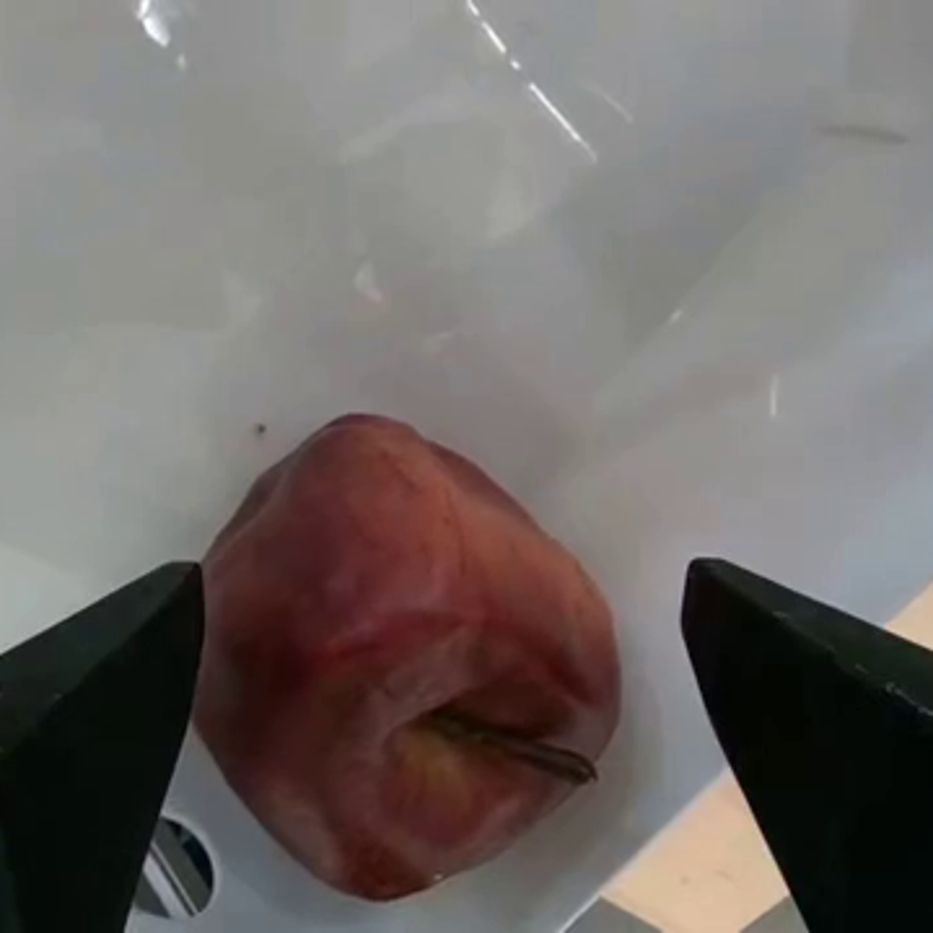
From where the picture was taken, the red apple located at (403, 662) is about 0.11 m away.
